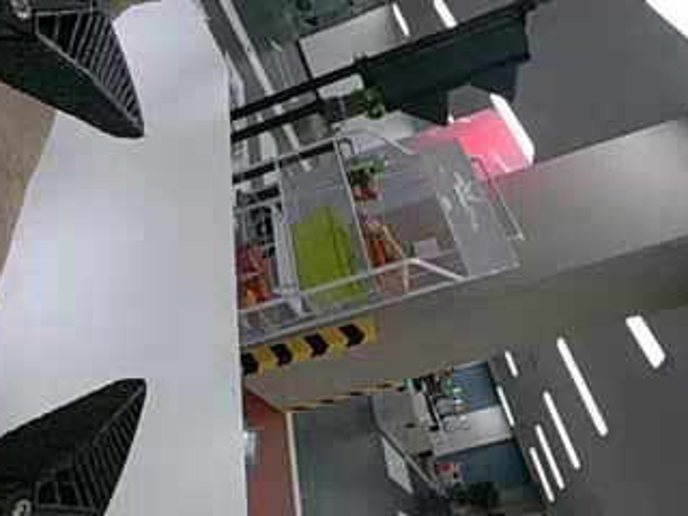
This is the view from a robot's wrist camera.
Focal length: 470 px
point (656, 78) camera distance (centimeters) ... 272.9
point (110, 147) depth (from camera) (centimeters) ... 45.7
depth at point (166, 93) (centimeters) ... 63.9
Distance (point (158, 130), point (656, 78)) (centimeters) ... 310.2
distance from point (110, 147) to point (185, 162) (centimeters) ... 17.8
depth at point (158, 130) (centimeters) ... 57.2
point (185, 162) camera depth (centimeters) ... 63.3
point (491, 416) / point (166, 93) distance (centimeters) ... 1124.0
